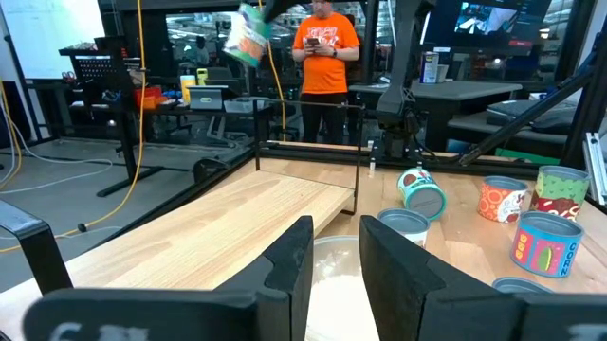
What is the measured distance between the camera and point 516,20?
1026 mm

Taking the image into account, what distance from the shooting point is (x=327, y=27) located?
7.313 feet

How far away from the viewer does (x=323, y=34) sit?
2.23m

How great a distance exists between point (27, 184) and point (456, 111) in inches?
141.75

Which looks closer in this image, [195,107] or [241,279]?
[241,279]

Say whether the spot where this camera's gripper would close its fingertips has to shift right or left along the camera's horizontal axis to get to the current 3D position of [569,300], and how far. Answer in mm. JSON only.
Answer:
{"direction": "right", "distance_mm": 20}

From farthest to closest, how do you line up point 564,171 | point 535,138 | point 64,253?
point 64,253 → point 535,138 → point 564,171

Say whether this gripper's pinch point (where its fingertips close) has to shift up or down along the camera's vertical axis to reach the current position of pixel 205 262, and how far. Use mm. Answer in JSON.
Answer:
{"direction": "down", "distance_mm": 74}

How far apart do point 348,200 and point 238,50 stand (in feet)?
0.99

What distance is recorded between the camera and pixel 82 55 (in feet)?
6.65

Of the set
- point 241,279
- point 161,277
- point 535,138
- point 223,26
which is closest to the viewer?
point 241,279

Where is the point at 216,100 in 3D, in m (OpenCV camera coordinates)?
(-0.595, -0.486, 2.036)

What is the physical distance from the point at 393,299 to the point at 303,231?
0.03 m

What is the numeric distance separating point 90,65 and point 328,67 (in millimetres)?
1641

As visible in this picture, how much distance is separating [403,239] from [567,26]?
4.53 meters

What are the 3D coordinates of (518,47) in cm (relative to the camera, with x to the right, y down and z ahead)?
(75.2, -44.8, 107.9)

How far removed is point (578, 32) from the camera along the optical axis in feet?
10.43

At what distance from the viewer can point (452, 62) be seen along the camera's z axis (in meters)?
1.02

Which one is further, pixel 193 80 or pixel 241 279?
pixel 193 80

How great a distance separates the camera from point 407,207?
49.1 cm

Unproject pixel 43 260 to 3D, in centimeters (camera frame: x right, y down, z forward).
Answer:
(-18.4, 6.0, 21.3)

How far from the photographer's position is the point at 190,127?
144.32 inches

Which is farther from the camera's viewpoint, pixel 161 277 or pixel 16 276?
pixel 16 276

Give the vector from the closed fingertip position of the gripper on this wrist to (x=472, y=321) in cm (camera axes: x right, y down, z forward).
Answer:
(1.4, 0.3, -6.5)

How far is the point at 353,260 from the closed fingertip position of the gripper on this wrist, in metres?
0.28

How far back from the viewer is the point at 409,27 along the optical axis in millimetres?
640

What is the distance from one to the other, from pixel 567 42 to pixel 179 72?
4325 mm
